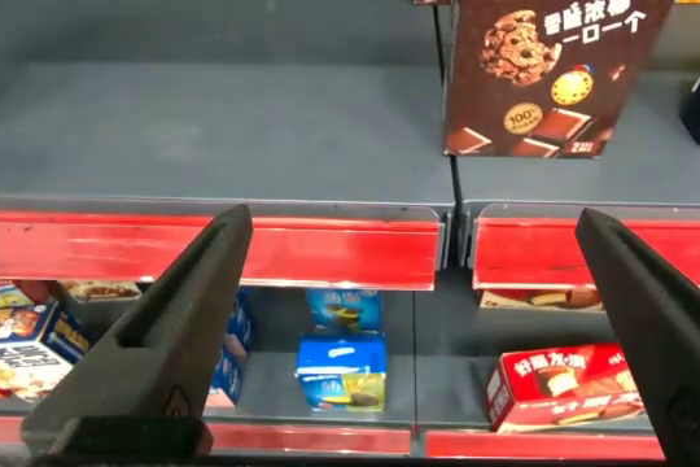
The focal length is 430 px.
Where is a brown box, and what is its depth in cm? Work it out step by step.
Location: (548, 53)
Edges: (450, 79), (634, 79)
Apparent size = 634 - 450 = 184 px
Actual size ≈ 9.3 cm
Distance = focal length * actual size / apparent size = 430 * 9.3 / 184 = 21.7 cm
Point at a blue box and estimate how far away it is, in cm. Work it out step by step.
Location: (341, 361)
Edges: (296, 372), (385, 372)
Apparent size = 385 - 296 = 89 px
Actual size ≈ 9.4 cm
Distance = focal length * actual size / apparent size = 430 * 9.4 / 89 = 45.4 cm
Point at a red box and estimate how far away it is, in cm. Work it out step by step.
Location: (563, 387)
Edges: (557, 347), (567, 424)
Apparent size = sqrt((567 - 557)^2 + (424 - 347)^2) = 78 px
Actual size ≈ 8.7 cm
Distance = focal length * actual size / apparent size = 430 * 8.7 / 78 = 48.0 cm
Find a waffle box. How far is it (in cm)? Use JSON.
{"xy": [30, 341], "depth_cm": 42.2}
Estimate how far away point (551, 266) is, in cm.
24.2
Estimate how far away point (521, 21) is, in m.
0.195
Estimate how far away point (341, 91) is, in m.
0.291
